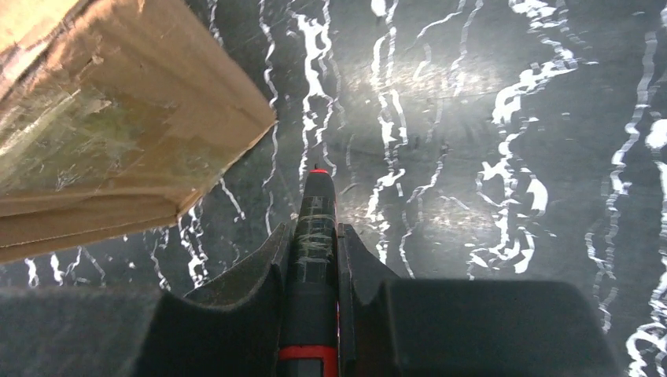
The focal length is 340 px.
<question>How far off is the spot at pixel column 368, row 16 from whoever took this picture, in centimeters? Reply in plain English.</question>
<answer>From the lens, the spot at pixel column 368, row 16 is about 26 cm away.</answer>
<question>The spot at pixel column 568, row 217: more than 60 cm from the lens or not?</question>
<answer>No.</answer>
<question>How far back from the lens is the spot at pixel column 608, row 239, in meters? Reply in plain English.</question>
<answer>In camera coordinates, the spot at pixel column 608, row 239 has a depth of 0.26 m.</answer>
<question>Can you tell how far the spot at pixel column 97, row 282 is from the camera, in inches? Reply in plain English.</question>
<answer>The spot at pixel column 97, row 282 appears at a camera distance of 14 in.</answer>
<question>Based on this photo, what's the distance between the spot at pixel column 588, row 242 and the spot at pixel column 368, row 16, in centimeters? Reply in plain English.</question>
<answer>The spot at pixel column 368, row 16 lies at a distance from the spot at pixel column 588, row 242 of about 25 cm.</answer>
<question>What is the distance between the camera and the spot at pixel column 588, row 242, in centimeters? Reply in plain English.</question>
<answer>Relative to the camera, the spot at pixel column 588, row 242 sits at a depth of 27 cm.</answer>
